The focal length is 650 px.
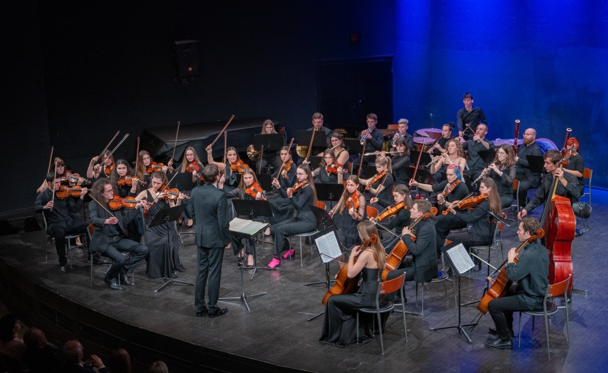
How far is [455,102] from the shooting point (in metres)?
13.7

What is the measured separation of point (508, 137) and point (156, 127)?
22.4 ft

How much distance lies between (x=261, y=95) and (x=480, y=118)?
4374 millimetres

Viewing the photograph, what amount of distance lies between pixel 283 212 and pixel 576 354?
168 inches

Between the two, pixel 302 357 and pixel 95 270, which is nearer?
pixel 302 357

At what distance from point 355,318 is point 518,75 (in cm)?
799

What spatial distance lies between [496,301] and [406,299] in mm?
1381

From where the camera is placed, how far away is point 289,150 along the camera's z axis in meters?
10.0

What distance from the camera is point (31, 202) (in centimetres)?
1077

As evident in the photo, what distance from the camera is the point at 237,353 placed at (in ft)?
19.7

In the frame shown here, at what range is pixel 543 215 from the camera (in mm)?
7324

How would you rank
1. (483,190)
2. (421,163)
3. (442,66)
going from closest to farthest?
1. (483,190)
2. (421,163)
3. (442,66)

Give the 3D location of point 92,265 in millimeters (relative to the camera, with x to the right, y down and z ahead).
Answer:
(-2707, 1018, 8320)

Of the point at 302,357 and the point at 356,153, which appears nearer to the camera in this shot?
the point at 302,357

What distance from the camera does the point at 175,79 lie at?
12.0 m

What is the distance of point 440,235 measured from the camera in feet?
26.2

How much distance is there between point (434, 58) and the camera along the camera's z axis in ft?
45.6

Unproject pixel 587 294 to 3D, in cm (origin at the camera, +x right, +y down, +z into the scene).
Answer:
(306, 116, 701)

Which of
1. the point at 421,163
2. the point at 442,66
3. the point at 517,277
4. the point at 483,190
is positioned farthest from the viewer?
the point at 442,66

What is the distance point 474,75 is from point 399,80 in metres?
1.92

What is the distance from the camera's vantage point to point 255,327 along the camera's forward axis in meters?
6.56

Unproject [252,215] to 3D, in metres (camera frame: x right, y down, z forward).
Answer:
(-0.59, 0.34, 7.53)

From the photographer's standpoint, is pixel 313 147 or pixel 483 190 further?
pixel 313 147
